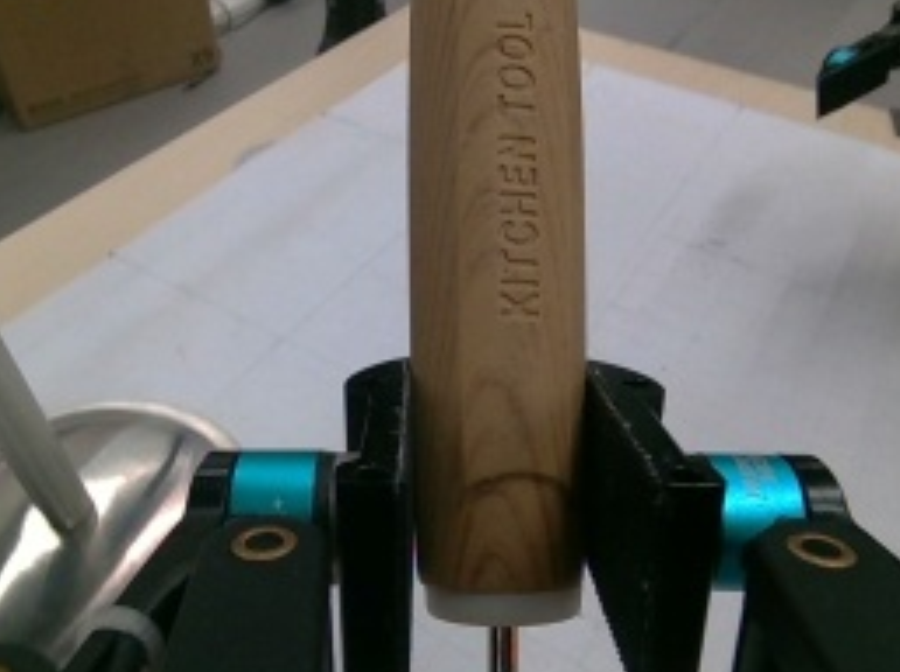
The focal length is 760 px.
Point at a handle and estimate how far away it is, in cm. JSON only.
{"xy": [492, 68], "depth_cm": 9.0}
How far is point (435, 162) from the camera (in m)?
0.092
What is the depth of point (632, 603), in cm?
7.9
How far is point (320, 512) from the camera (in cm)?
7.8
